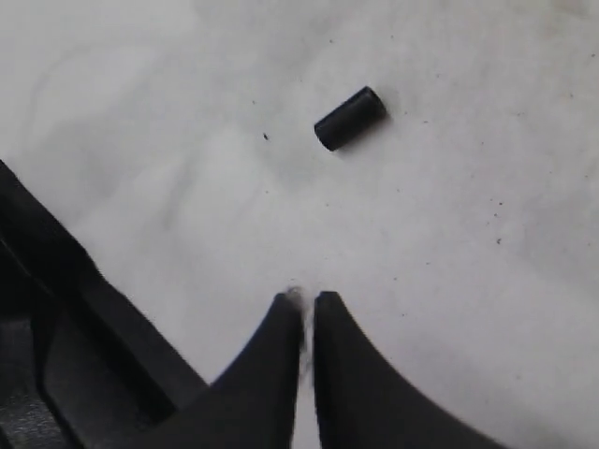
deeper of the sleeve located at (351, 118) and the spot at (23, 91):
spot at (23, 91)
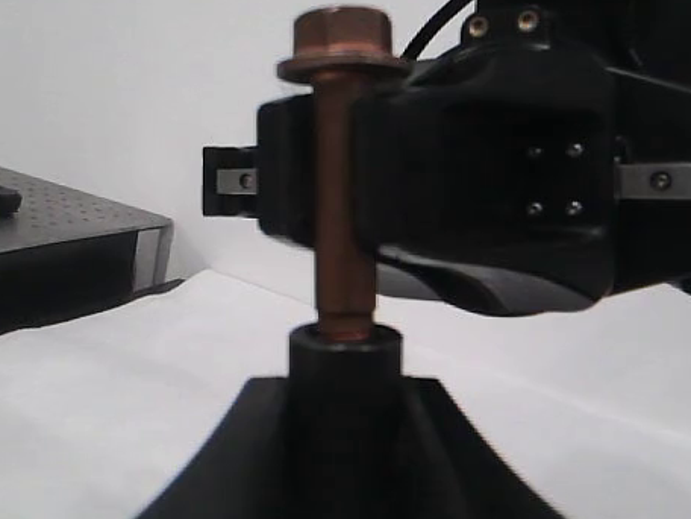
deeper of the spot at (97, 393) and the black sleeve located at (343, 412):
spot at (97, 393)
